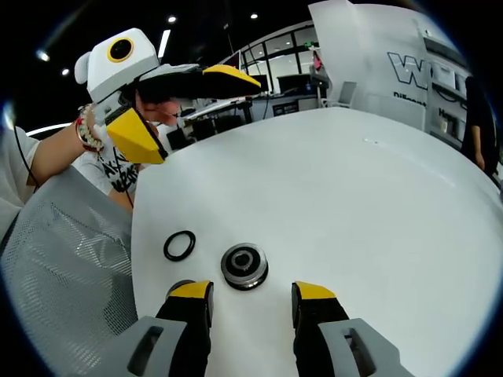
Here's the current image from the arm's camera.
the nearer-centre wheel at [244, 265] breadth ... 4.0 centimetres
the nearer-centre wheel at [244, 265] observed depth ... 13.7 centimetres
